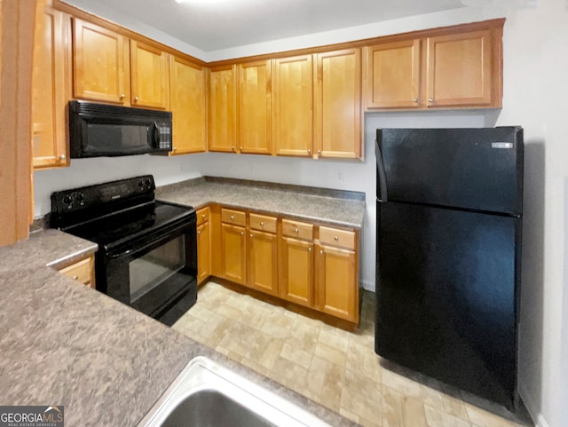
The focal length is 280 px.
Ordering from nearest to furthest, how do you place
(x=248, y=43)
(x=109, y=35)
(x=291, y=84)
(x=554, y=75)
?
(x=554, y=75) → (x=109, y=35) → (x=291, y=84) → (x=248, y=43)

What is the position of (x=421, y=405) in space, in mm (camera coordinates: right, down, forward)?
(828, 1157, 1694)

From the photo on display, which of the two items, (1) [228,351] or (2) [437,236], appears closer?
(2) [437,236]

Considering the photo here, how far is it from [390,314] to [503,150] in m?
1.17

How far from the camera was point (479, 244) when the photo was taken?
1585mm

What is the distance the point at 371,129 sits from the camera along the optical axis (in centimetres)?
266

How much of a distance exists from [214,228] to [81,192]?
1160mm

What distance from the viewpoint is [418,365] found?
1.82 m

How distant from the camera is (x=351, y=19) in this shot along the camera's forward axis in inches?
96.4

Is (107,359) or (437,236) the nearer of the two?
(107,359)

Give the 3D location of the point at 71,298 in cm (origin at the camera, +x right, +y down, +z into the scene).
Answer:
(-80, 32, 105)

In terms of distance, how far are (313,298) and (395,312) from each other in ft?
2.56

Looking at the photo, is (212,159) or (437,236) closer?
(437,236)

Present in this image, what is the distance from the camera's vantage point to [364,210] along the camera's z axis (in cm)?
262

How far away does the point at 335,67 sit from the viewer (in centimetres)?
239

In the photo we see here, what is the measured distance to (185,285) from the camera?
98.3 inches

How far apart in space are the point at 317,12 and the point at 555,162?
2.01m

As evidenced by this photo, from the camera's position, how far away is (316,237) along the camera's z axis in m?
2.39

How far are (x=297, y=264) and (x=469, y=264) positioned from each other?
1304 millimetres

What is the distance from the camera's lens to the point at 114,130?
2.00 metres

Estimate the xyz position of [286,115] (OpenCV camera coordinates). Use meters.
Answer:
(0.02, -0.93, 2.67)

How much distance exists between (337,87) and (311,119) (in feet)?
1.11

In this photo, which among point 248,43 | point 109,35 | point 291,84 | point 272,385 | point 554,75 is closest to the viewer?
point 272,385
